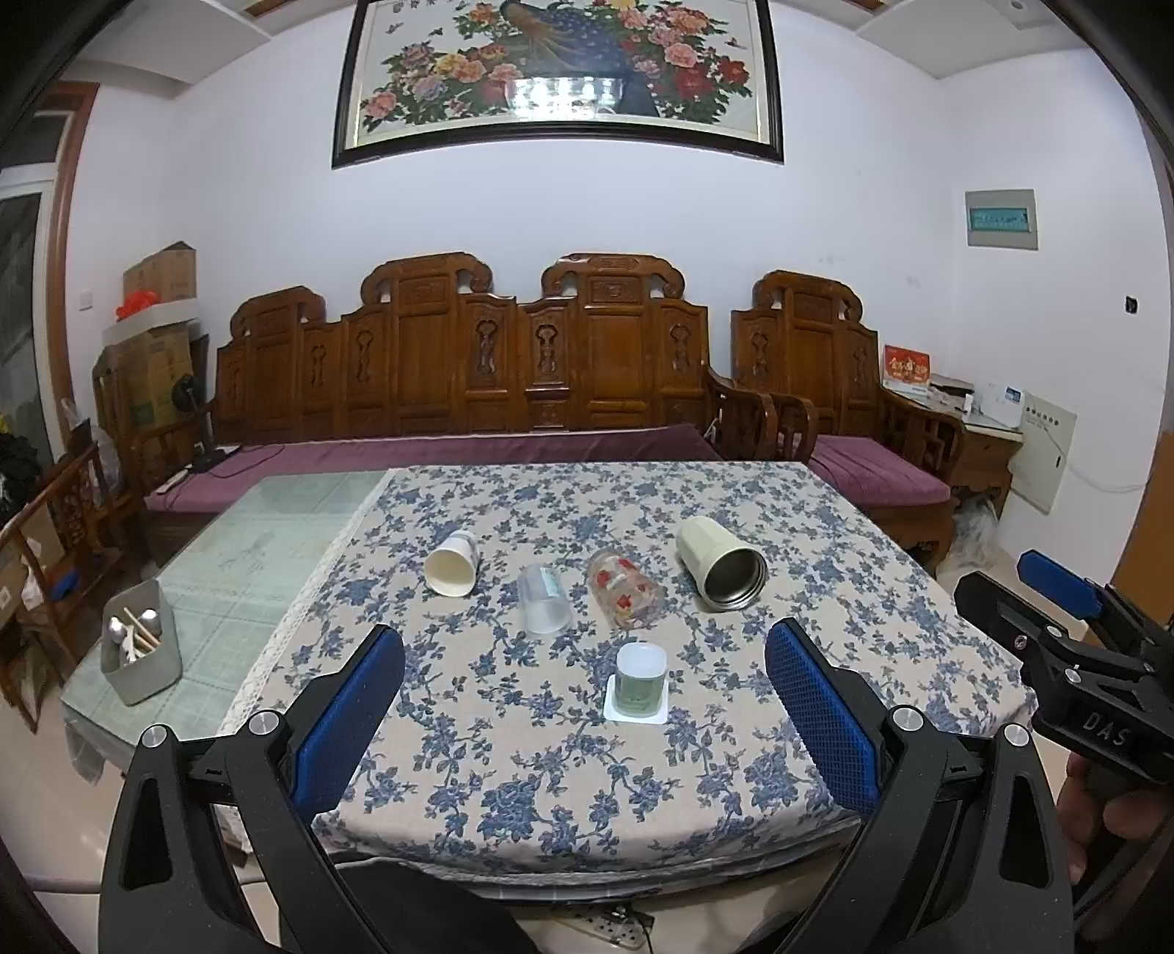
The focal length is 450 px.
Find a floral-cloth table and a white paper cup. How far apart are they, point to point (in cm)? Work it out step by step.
Floral-cloth table: at (558, 800), depth ≈ 31.7 cm
White paper cup: at (452, 563), depth ≈ 55.9 cm
Offset across the image ≈ 22.6 cm
Depth offset = 55.9 − 31.7 = 24.2 cm
Distance = √(offset across the image² + depth offset²) = √(22.6² + 24.2²) = 33.1 cm
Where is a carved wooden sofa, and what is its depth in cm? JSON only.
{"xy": [470, 382], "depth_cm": 156.9}
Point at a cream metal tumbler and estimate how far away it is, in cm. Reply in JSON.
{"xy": [721, 563], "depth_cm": 56.6}
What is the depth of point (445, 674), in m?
0.446
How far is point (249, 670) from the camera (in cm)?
40.6
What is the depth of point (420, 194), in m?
1.351
